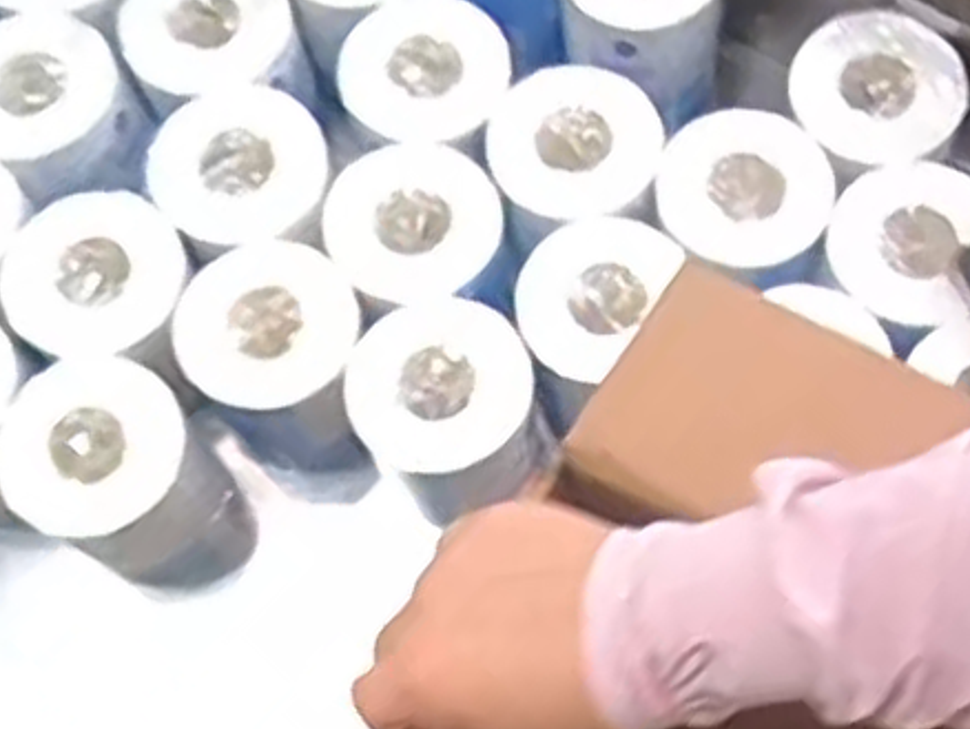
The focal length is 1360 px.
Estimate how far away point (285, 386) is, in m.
0.75
